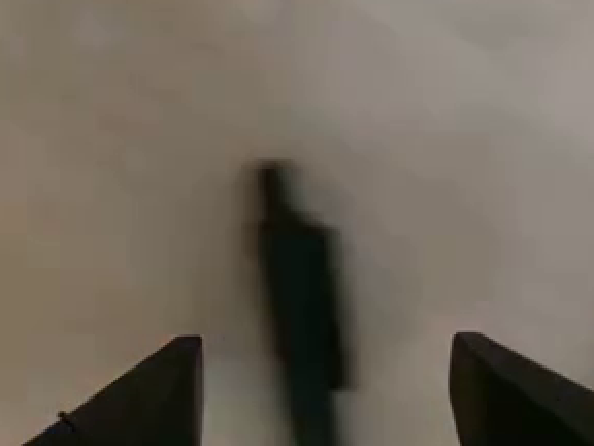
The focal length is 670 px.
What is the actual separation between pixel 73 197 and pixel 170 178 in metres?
0.015

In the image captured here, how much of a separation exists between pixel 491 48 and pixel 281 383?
65mm

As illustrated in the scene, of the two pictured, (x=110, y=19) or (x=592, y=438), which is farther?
(x=110, y=19)

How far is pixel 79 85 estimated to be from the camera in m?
0.095

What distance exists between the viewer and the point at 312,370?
0.113 m

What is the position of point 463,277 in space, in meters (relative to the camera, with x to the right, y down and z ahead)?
(0.028, 0.010, 0.117)

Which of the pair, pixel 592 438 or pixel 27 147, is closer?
pixel 592 438

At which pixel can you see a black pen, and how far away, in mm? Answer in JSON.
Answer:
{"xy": [306, 347], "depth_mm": 112}

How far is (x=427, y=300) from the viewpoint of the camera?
116 mm

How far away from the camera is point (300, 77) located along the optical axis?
0.102m

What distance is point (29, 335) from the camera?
0.339 feet

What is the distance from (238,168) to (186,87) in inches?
0.57

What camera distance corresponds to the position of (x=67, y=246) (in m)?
0.101

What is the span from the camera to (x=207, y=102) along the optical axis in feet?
0.327

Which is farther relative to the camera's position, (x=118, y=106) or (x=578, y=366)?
(x=578, y=366)

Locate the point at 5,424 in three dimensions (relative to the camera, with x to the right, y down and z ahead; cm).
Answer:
(-4.8, 3.3, 10.6)

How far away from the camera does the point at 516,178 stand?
0.114m
